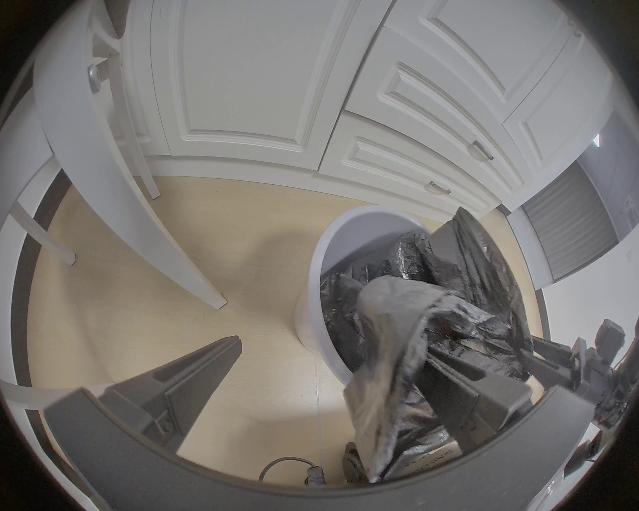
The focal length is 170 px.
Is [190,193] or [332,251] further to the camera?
[190,193]

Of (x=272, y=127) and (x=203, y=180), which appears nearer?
(x=272, y=127)

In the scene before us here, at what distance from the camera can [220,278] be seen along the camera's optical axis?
33.8 centimetres

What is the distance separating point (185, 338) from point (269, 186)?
0.44 meters

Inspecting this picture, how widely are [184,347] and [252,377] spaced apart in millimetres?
144

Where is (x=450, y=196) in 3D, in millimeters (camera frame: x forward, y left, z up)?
(514, -480, 215)

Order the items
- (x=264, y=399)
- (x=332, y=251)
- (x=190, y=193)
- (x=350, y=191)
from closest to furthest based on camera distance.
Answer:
(x=332, y=251)
(x=264, y=399)
(x=190, y=193)
(x=350, y=191)

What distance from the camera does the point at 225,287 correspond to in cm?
33.3

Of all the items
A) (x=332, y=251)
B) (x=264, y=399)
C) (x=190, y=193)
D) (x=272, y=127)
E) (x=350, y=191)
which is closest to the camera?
(x=332, y=251)

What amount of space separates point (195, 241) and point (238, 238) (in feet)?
0.34

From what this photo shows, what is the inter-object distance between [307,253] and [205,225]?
0.26m

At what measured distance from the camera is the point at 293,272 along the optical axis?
15.47 inches

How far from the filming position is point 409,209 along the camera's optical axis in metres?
0.60

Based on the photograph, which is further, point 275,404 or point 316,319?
point 275,404

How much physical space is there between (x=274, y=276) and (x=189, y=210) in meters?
0.29

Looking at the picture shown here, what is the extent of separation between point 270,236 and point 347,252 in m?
0.24

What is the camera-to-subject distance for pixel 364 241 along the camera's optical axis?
0.24 metres

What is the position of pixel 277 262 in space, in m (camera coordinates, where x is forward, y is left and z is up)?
(0.392, 0.095, -0.016)

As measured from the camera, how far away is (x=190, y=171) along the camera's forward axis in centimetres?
39.2

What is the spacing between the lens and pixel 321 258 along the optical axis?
6.04 inches

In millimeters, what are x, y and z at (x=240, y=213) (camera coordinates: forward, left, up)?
(416, 201, 109)

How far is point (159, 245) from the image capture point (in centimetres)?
10.2

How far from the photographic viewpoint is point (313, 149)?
37.6cm
